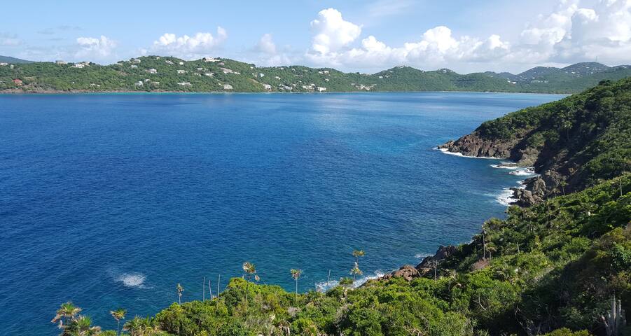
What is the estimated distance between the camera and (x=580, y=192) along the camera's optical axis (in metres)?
72.7

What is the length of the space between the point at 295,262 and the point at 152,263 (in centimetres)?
2176

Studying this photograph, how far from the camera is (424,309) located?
109 ft

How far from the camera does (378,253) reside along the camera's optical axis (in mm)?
64312

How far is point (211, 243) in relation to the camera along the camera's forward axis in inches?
2562

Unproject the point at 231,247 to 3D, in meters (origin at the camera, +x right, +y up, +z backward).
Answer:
(-13.99, -13.23, -64.19)

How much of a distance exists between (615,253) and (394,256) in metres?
38.5

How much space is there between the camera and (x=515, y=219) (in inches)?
2616

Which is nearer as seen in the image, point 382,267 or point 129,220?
point 382,267

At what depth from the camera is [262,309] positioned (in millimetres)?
41719

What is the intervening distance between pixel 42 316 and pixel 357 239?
4605 centimetres

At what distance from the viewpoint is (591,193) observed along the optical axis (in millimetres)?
66312

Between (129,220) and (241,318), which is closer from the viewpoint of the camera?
(241,318)

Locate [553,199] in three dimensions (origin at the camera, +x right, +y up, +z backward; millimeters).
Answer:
(45396, -5942, -73500)

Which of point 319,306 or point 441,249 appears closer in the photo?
point 319,306

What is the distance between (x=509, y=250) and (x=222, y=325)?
4078cm

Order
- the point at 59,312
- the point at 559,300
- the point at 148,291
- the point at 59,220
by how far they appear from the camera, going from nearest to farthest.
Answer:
the point at 559,300, the point at 59,312, the point at 148,291, the point at 59,220

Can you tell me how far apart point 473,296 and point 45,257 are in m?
59.6

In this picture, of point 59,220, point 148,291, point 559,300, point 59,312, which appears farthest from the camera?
point 59,220

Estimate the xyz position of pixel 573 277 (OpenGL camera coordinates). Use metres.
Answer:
(19.74, -8.40, -29.53)

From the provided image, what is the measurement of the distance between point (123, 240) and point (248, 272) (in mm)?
27155

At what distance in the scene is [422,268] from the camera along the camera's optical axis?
57656mm

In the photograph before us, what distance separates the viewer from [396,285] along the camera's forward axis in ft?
145
